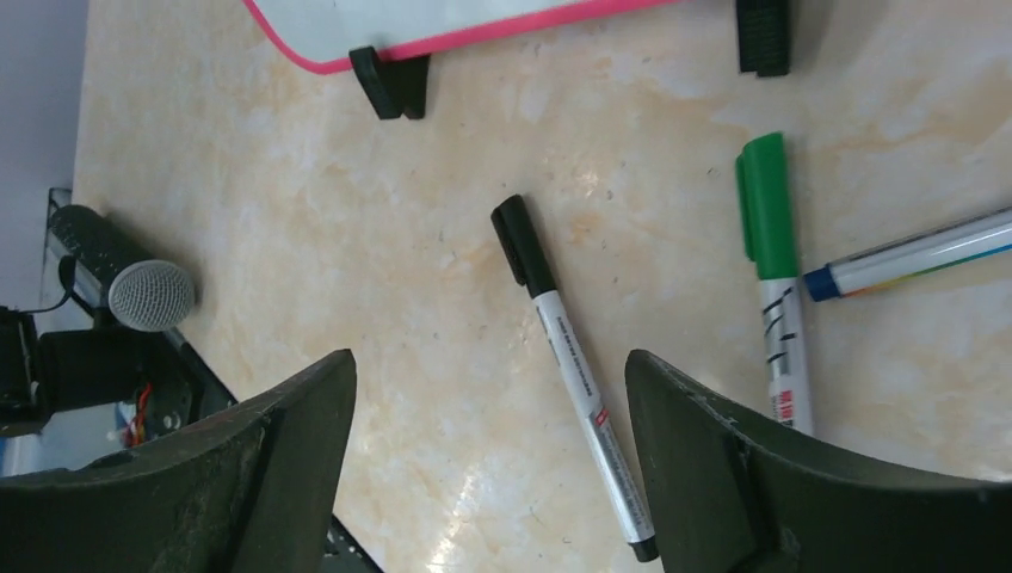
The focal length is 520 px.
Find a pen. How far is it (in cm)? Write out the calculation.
Location: (975, 238)
Edge pixels: (906, 237), (917, 275)
Apparent size = √((917 - 906)² + (275 - 237)²) = 40 px
Actual size ≈ 1.0 cm
Distance = focal length · actual size / apparent size = 520 · 1.0 / 40 = 13.0 cm
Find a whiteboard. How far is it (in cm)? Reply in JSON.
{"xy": [318, 29], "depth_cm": 23.0}
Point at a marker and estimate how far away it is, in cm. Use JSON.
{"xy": [511, 220], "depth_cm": 20.1}
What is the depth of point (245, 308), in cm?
34.4
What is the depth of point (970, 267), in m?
0.129
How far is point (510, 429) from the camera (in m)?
0.218
